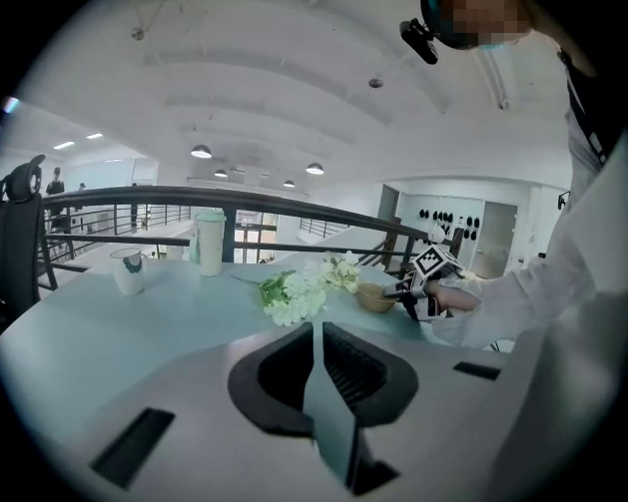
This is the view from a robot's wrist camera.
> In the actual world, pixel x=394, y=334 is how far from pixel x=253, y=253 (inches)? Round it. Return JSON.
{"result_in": 299}
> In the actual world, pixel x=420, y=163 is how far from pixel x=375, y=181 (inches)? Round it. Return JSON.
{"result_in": 52}
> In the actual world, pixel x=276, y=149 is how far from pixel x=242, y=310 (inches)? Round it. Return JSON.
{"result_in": 223}
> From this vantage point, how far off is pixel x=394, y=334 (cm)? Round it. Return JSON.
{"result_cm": 28}
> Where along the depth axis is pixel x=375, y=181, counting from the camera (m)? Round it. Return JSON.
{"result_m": 3.56}
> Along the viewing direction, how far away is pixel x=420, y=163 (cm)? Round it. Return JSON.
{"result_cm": 234}
